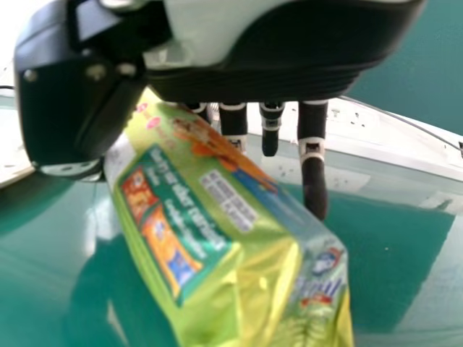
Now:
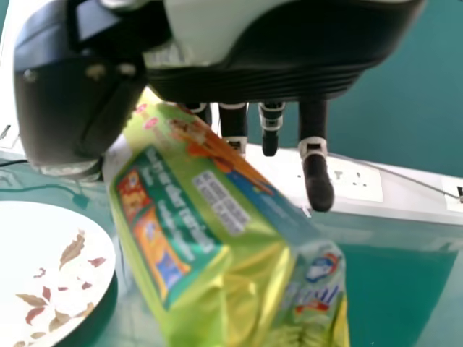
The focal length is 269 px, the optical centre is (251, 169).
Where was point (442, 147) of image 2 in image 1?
[444, 100]
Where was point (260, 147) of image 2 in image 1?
hidden
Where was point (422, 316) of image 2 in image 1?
[438, 237]
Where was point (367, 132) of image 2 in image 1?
[367, 75]
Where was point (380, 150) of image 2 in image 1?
[380, 95]
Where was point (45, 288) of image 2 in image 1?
out of view
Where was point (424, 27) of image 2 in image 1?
out of view
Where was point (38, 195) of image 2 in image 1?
hidden
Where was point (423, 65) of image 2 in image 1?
[427, 15]
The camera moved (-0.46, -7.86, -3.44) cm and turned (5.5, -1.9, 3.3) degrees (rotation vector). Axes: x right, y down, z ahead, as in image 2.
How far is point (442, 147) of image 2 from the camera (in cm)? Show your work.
In image 1: (444, 100)
Lens distortion: too large to triangulate
Depth ≈ 53.4 cm
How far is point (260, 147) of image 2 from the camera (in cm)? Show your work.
In image 1: hidden, so can't triangulate
Depth ≈ 55.3 cm
